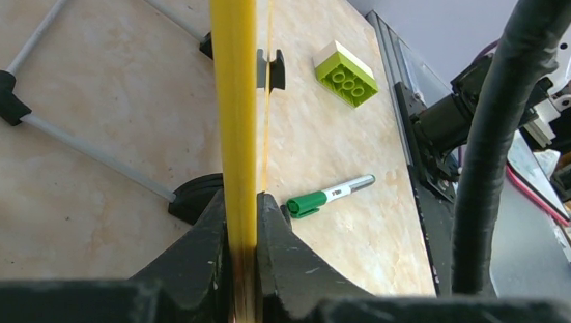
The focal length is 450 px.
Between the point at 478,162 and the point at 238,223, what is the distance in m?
0.049

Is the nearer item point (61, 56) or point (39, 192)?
point (39, 192)

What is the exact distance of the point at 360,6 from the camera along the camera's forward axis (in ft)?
2.671

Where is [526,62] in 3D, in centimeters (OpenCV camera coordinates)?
(4.0, -1.6, 7.7)

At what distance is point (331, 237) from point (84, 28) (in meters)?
0.218

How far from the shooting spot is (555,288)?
0.717 m

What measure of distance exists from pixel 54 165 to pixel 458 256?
0.169m

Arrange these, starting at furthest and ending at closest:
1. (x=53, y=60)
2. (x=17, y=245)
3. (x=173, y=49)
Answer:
1. (x=173, y=49)
2. (x=53, y=60)
3. (x=17, y=245)

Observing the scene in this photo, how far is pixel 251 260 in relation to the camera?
102 mm

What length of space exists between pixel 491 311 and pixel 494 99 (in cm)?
5.8

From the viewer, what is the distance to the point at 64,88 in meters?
0.218

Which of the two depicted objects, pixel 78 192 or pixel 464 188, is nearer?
pixel 464 188

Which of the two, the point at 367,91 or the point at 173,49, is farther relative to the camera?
the point at 367,91

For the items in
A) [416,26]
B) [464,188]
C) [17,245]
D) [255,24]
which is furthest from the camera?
[416,26]

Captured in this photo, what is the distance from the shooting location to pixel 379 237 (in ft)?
1.283

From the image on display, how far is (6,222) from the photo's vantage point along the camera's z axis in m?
0.165

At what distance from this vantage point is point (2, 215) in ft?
0.540

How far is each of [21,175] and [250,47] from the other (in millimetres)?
158

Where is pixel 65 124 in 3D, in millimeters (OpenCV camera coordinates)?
(-107, -18, 207)

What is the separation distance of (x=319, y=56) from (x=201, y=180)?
282 mm

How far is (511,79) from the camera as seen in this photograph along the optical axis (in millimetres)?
79

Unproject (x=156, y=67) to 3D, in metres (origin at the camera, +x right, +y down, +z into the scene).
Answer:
(-0.084, -0.061, 0.282)

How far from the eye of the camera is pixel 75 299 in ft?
0.123
